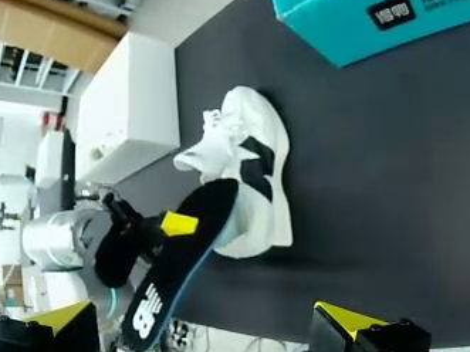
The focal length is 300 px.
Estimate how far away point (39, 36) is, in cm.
278.7
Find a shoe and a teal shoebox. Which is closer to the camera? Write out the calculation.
Shoe: pixel (243, 146), depth ≈ 44.8 cm
Teal shoebox: pixel (398, 4), depth ≈ 24.0 cm
Depths: 24.0 < 44.8
Closer to the camera: teal shoebox
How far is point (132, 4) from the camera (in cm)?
288.3
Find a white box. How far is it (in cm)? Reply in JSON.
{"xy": [127, 108], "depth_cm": 61.4}
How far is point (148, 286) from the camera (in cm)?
32.9
